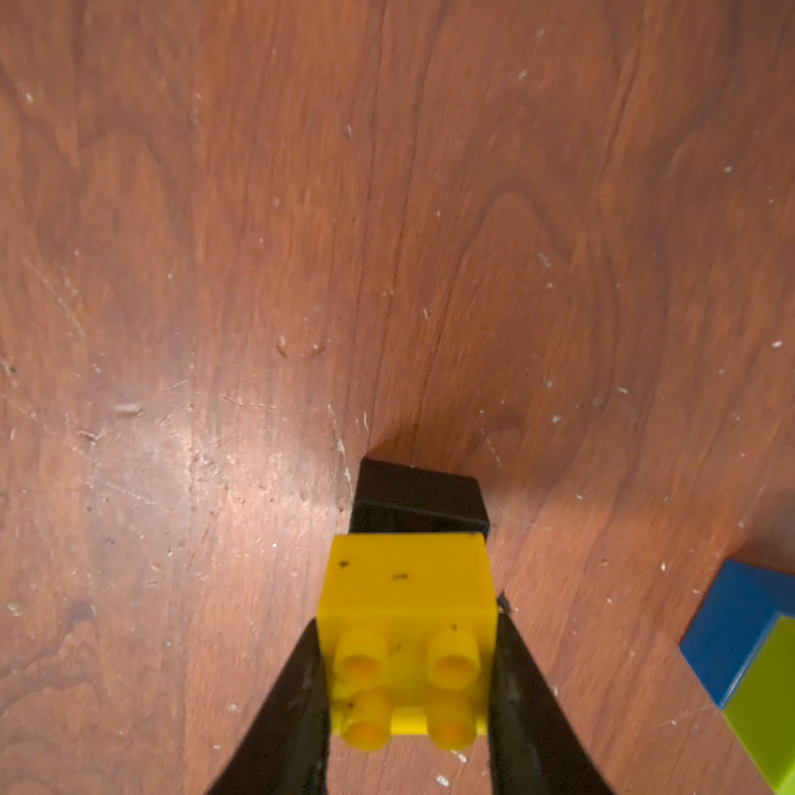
Q: quick depth q: does the blue brick near (751, 594) need to go farther from the cam or closer to the cam to get to the yellow brick near (407, 614)?
A: closer
Q: Horizontally, relative to the blue brick near (751, 594), is the yellow brick near (407, 614) left or right in the picture?
A: left
Q: Based on the photo, is the yellow brick near (407, 614) narrow enough to grip with fingers that open to 8 cm? (yes/no)
A: yes
